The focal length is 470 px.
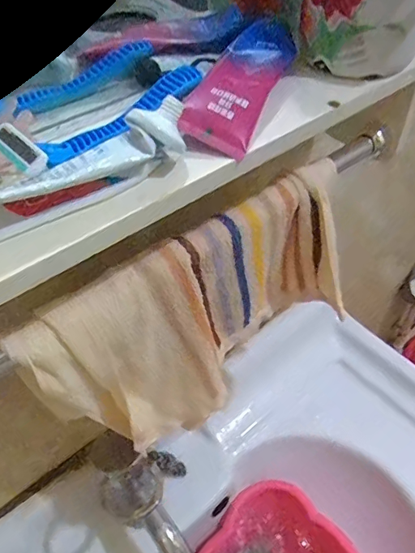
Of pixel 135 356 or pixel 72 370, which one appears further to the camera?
pixel 135 356

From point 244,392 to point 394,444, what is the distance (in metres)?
0.221

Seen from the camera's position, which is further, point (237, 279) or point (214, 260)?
point (237, 279)

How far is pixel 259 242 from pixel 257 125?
0.102 m

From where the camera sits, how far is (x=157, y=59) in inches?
13.39

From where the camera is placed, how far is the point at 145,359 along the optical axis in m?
0.355

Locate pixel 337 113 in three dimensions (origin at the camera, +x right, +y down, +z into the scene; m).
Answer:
(0.088, -0.110, 0.320)

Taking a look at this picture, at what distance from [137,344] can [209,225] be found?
0.331 ft

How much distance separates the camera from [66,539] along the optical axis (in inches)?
20.89

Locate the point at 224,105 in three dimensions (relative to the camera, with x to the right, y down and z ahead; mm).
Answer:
(11, -107, 295)

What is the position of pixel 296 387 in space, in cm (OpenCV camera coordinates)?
(13.4, 16.8, 69.5)

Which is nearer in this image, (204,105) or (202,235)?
(204,105)

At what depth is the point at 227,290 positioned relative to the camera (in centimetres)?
39.2

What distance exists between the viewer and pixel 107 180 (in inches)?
10.24

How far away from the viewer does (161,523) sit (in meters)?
0.455

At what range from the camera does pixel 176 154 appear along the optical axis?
0.267 m

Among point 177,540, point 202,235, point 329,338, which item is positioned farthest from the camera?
point 329,338

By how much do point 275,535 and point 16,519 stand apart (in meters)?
0.314

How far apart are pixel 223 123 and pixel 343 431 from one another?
53.0cm

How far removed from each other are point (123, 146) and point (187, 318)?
0.140 m

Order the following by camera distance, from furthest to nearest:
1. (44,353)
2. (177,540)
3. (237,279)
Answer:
(177,540)
(237,279)
(44,353)

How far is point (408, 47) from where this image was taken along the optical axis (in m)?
0.339

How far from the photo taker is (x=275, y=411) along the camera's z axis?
0.688 metres
